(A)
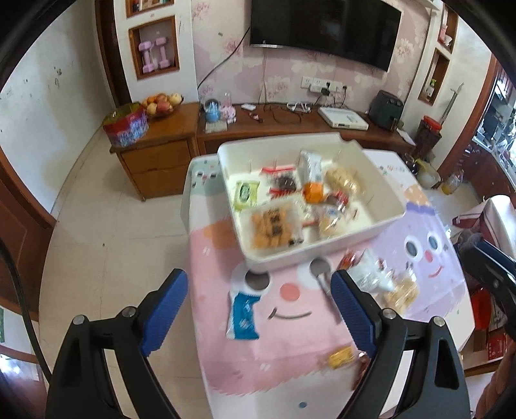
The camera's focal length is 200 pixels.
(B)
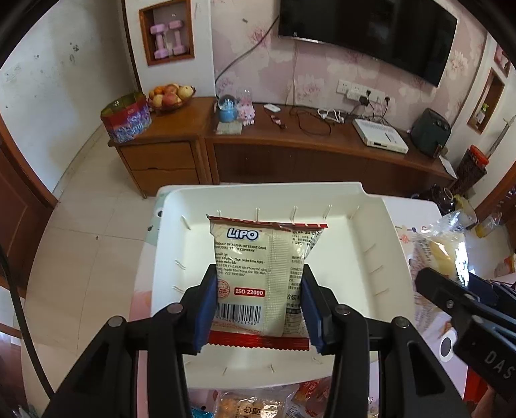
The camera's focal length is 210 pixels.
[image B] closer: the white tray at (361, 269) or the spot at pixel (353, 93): The white tray at (361, 269)
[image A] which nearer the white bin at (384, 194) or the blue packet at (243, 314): The blue packet
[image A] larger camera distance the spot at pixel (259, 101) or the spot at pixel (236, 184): The spot at pixel (259, 101)
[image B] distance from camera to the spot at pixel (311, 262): 0.301m
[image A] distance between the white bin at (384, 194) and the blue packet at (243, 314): 0.345m
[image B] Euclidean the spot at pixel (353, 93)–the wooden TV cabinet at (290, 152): 0.603m
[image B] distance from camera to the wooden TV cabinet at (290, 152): 1.012m
